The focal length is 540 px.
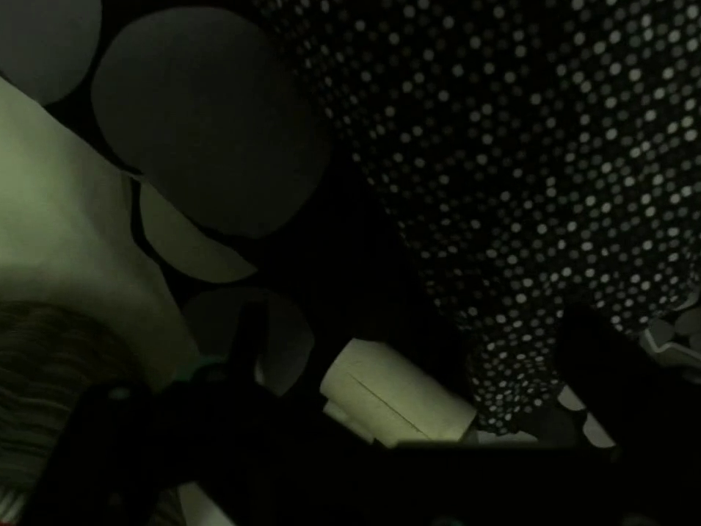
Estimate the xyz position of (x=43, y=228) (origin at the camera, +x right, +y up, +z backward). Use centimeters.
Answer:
(-19.3, 2.1, -32.4)

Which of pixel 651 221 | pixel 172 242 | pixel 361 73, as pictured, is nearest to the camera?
pixel 361 73

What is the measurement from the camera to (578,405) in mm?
487

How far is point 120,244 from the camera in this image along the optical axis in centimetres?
33.4

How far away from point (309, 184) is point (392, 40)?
89 mm

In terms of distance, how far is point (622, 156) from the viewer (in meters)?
0.25

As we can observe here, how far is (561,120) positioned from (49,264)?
0.30 metres

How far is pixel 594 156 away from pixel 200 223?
194mm

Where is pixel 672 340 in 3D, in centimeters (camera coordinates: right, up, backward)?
(31.7, -7.7, -56.0)

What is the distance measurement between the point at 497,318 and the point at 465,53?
12.7cm

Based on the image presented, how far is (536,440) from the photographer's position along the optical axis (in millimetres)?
427

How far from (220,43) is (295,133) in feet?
0.18

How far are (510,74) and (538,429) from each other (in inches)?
11.83

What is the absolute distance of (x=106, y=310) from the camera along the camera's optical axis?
34.5 centimetres

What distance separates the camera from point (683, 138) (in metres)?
0.25

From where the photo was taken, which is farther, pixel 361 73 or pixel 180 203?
pixel 180 203

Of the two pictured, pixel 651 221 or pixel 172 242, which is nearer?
pixel 651 221

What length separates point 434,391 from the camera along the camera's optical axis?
1.263ft

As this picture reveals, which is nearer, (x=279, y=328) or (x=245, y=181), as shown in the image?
(x=245, y=181)

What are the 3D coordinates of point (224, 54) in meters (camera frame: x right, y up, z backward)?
(-0.062, 0.103, -0.262)

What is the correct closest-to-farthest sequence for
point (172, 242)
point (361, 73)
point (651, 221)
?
point (361, 73), point (651, 221), point (172, 242)

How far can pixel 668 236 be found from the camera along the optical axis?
27.4cm

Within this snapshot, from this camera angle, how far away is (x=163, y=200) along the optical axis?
31.3 centimetres
